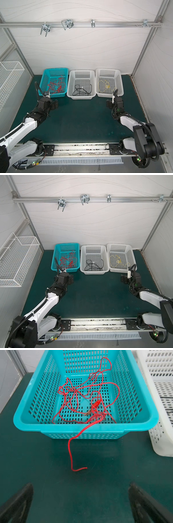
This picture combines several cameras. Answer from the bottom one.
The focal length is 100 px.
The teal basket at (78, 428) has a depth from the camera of 16.2 centimeters.
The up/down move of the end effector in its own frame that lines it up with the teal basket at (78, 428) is 2.2 centimeters up.
